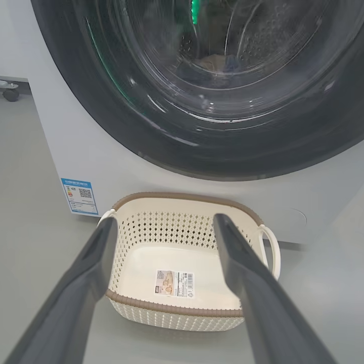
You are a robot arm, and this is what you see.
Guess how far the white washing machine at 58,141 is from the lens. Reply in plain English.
The depth is 43.3 cm.
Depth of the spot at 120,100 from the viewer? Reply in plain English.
About 35.1 cm from the camera.
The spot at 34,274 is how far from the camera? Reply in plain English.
It's 47.1 cm away.
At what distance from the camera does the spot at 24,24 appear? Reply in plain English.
Its depth is about 30.5 cm.
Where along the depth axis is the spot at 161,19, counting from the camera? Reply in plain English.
32.4 cm, roughly.
